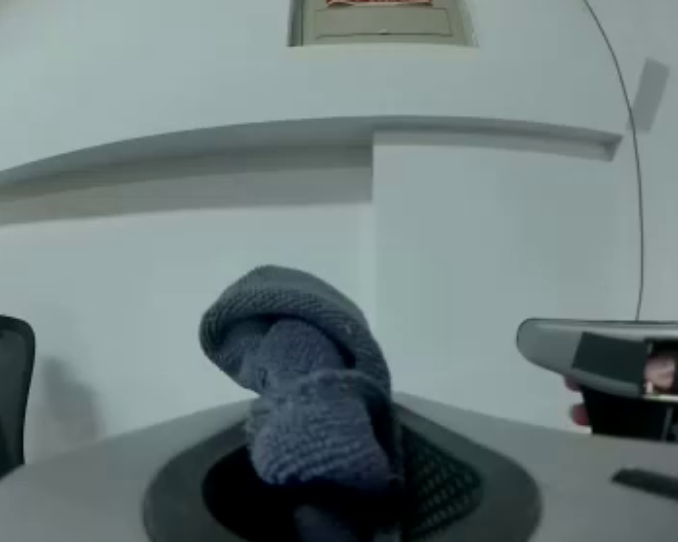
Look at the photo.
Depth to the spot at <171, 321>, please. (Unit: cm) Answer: The spot at <171, 321> sits about 79.6 cm away.
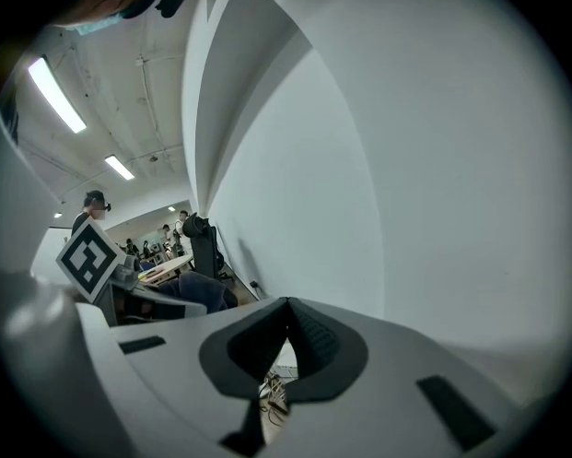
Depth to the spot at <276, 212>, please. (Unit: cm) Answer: The spot at <276, 212> sits about 52.0 cm away.
